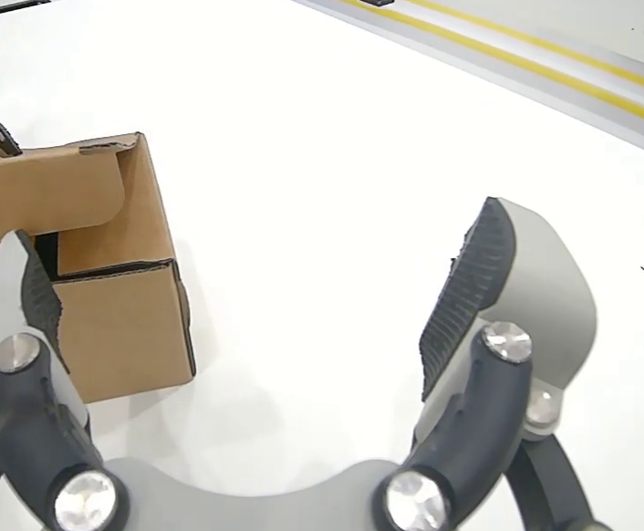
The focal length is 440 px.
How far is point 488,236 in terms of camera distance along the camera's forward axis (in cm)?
9.1

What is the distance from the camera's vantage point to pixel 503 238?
8.7 centimetres

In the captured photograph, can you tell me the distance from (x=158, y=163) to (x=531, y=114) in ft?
0.990

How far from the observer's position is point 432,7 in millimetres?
2161

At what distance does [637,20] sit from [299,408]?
208.2 cm

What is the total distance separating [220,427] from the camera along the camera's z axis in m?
0.191

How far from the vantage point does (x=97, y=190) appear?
126 millimetres

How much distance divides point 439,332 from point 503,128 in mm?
305

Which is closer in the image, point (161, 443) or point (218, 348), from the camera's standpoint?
point (161, 443)

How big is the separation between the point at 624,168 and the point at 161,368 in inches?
13.25

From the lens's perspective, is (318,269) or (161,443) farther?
(318,269)

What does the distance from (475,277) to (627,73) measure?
2.278m

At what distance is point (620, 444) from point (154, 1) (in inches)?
23.31

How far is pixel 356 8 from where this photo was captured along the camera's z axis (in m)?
2.173

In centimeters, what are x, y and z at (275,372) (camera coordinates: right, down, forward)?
(-2.3, 5.0, 20.8)

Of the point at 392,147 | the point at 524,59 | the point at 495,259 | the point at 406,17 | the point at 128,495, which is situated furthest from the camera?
the point at 406,17

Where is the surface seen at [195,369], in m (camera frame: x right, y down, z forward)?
(-0.057, 0.048, 0.202)

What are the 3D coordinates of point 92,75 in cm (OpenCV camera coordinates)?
(-21.3, -16.6, 36.8)

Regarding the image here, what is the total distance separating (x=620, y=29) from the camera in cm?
168.7

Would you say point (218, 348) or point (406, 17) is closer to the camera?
point (218, 348)

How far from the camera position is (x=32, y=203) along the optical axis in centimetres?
12.2

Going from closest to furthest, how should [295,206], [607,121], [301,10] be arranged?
[295,206]
[301,10]
[607,121]

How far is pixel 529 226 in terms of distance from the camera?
87 millimetres
